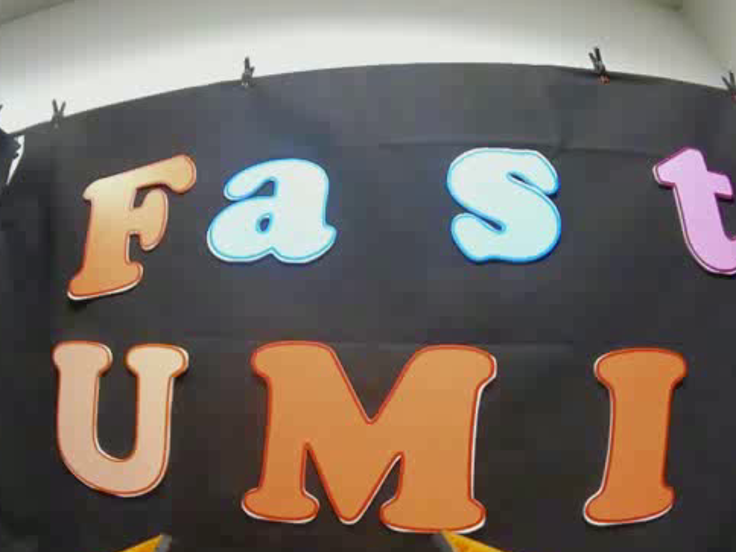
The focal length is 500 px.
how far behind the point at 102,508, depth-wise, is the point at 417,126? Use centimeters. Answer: 22.2
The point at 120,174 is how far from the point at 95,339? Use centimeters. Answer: 45.6
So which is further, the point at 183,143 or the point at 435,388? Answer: point at 183,143
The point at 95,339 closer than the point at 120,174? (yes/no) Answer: Yes.
